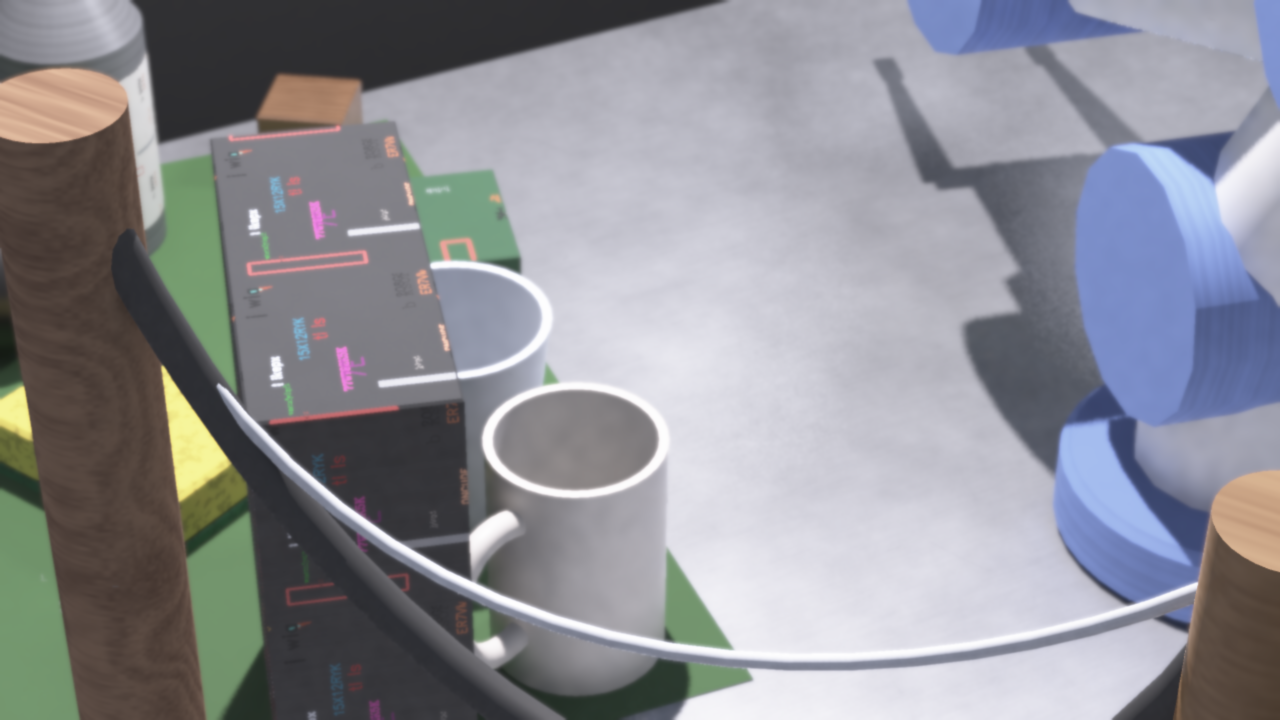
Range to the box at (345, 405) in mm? 692 millimetres
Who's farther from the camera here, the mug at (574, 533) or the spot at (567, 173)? the spot at (567, 173)
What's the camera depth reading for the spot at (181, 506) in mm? 962 millimetres
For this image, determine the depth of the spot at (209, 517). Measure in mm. 979 millimetres
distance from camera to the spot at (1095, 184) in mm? 934 millimetres
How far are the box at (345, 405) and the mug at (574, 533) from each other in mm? 193 millimetres
